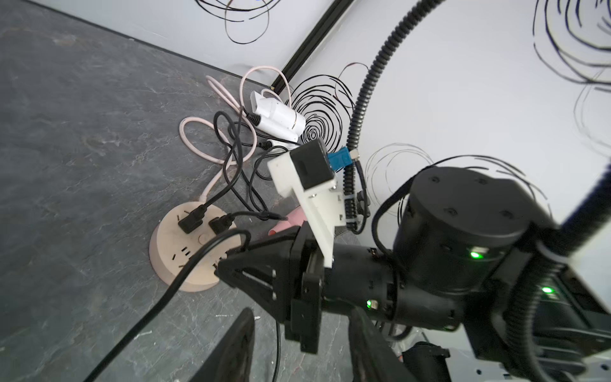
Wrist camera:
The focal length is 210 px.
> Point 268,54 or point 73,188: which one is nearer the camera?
point 73,188
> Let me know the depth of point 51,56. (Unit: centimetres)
roughly 28.9 centimetres
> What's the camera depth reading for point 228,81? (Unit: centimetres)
roughly 56.5 centimetres
